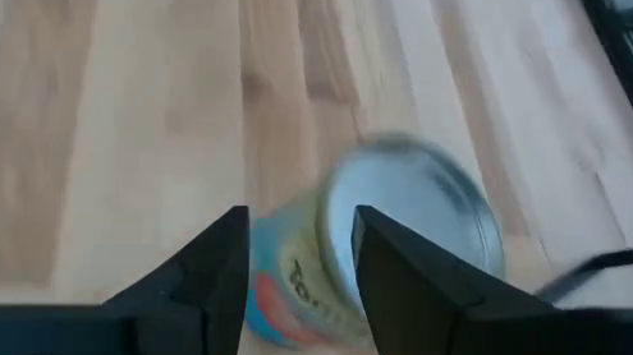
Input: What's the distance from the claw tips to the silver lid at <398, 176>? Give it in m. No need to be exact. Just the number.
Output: 0.04
